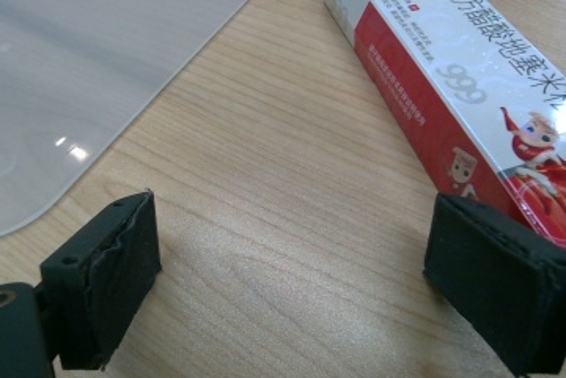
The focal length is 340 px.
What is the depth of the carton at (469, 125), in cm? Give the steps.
Actual size ≈ 5.1 cm
Endpoints: (426, 169), (541, 53)
Size in the image = √((541 - 426)² + (169 - 53)²) = 163 px
Depth = focal length · actual size / size in the image = 340 · 5.1 / 163 = 10.6 cm
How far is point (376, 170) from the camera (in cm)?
11.7
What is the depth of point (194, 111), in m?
0.130
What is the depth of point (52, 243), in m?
0.105
